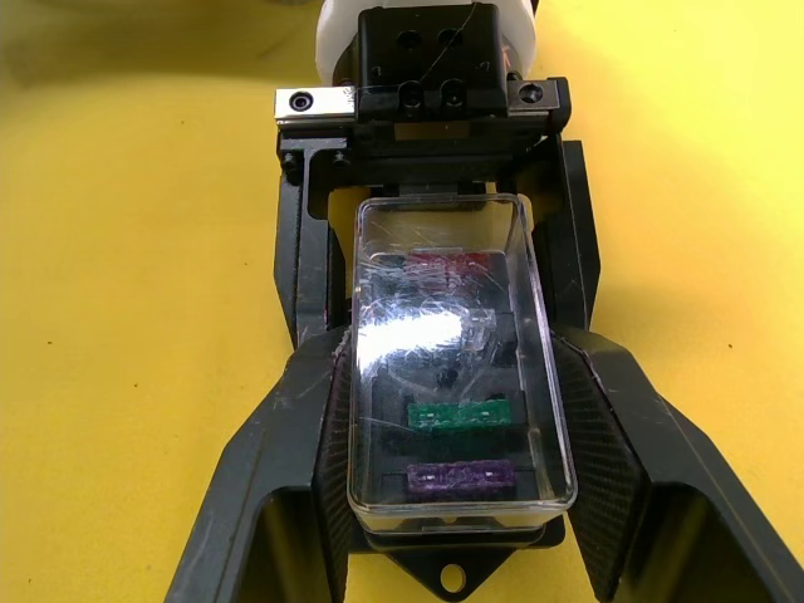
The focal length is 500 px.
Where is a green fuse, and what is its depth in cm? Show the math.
Position in the image: (490, 413)
Opposite edges: (408, 418), (510, 412)
Size in the image = sqrt((510 - 408)**2 + (418 - 412)**2) = 102 px
Real size ~ 1.7 cm
Distance from the camera = focal length * real size / size in the image = 500 * 1.7 / 102 = 8.3 cm
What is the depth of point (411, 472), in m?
0.077
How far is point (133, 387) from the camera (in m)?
0.119
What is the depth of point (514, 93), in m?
0.115
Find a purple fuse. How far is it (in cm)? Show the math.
Position in the image: (470, 478)
Opposite edges: (409, 482), (514, 475)
Size in the image = sqrt((514 - 409)**2 + (482 - 475)**2) = 105 px
Real size ~ 1.6 cm
Distance from the camera = focal length * real size / size in the image = 500 * 1.6 / 105 = 7.6 cm
